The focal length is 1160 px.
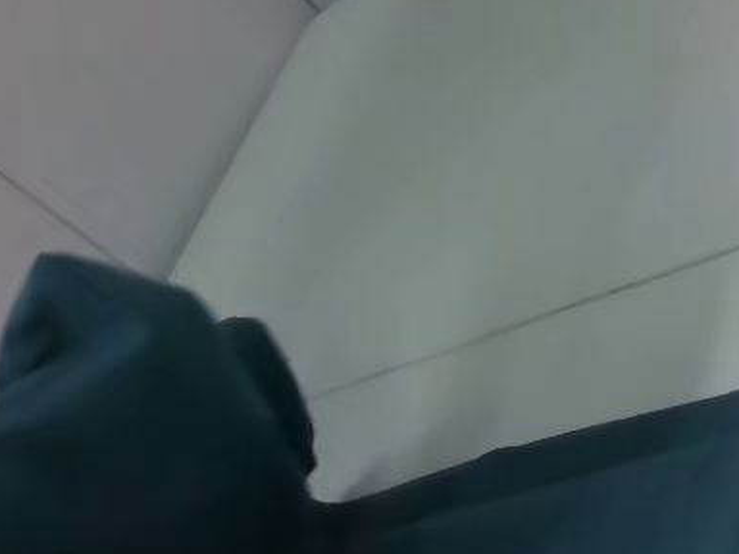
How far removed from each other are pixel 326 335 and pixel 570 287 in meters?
0.221

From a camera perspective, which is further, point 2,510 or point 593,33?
point 593,33

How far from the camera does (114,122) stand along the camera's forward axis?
1.098 meters

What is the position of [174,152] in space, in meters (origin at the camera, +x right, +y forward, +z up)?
(-0.188, 1.128, 0.120)

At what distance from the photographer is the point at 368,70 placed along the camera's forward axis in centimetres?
100.7

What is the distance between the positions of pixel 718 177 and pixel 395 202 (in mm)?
298

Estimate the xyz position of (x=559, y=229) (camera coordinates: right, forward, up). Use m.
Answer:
(0.095, 0.584, 0.024)

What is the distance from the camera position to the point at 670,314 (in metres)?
0.470

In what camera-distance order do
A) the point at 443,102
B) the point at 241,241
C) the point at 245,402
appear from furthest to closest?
the point at 241,241, the point at 443,102, the point at 245,402

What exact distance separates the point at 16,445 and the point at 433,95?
48.8 centimetres

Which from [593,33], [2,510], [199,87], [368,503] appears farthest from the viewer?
[199,87]

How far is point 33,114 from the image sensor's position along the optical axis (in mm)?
1052

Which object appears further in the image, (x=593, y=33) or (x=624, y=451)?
(x=593, y=33)

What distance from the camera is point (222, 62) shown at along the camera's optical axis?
118.4 cm

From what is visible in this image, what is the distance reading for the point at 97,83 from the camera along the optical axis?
1.095 metres

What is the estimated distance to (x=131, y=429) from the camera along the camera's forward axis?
451 mm

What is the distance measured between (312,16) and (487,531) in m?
0.900

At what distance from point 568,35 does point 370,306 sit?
0.211 m

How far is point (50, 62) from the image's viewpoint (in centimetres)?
107.2

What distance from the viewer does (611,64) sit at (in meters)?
0.654

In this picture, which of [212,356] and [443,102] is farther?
[443,102]

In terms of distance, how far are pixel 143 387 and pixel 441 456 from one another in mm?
151

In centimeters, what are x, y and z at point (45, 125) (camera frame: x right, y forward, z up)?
(-29.0, 105.6, 13.5)
